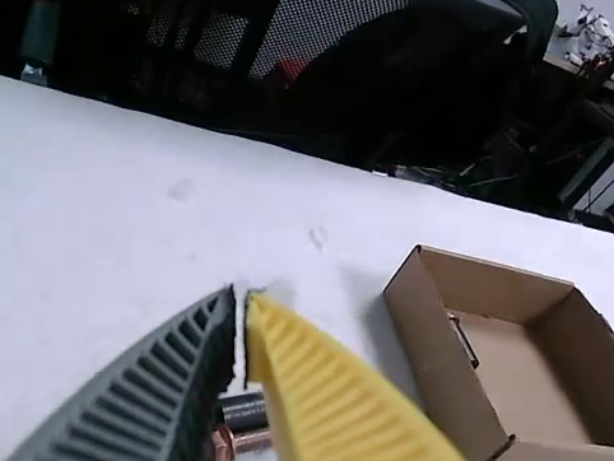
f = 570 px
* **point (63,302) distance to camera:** 11.6 inches
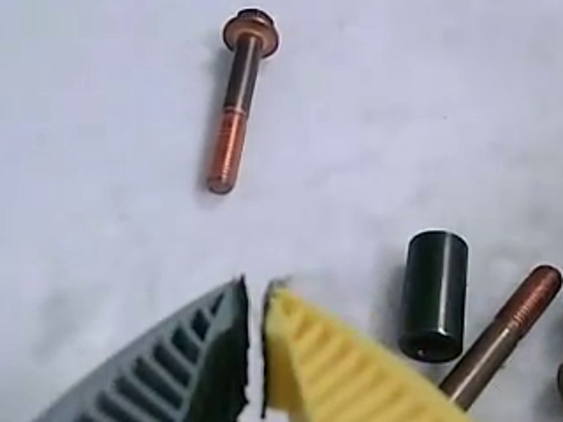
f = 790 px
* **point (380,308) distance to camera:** 9.1 inches
